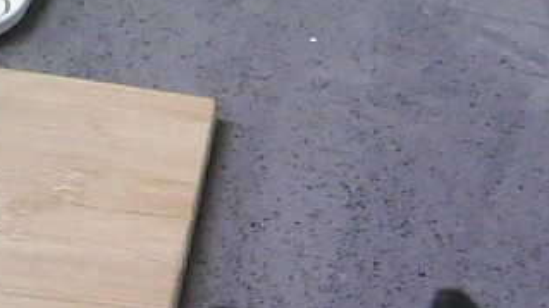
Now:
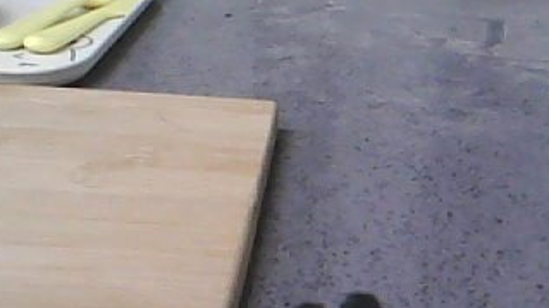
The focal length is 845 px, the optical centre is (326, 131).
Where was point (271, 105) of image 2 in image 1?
[208, 106]
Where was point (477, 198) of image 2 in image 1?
[405, 240]
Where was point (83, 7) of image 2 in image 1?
out of view
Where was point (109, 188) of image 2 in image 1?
[33, 241]
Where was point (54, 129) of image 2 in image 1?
out of view
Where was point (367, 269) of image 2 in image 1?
out of view
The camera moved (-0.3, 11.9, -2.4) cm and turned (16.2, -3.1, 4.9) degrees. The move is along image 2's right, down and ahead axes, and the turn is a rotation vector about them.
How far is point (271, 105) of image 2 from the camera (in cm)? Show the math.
In image 1: (208, 106)
Lens distortion: small
Corrected for the turn = (208, 106) rotated by (-16.2, 3.1, -4.9) degrees = (260, 357)
Parallax in y = 357 - 105 = 252 px
Pixels from centre = 357 - 131 = 226 px
Depth = (focal length * move down - pixels from centre * move ahead) / parallax = (845 * 11.9 - 226 * (-2.4)) / 252 = (10055.5 - (-542.4)) / 252 = 10597.9 / 252 = 42.1 cm
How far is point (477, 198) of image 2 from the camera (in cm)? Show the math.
In image 1: (405, 240)
Lens distortion: small
Corrected for the turn = (405, 240) rotated by (-16.2, 3.1, -4.9) degrees = (481, 491)
Parallax in y = 491 - 198 = 293 px
Pixels from centre = 491 - 131 = 360 px
Depth = (focal length * move down - pixels from centre * move ahead) / parallax = (845 * 11.9 - 360 * (-2.4)) / 293 = (10055.5 - (-864)) / 293 = 10919.5 / 293 = 37.3 cm
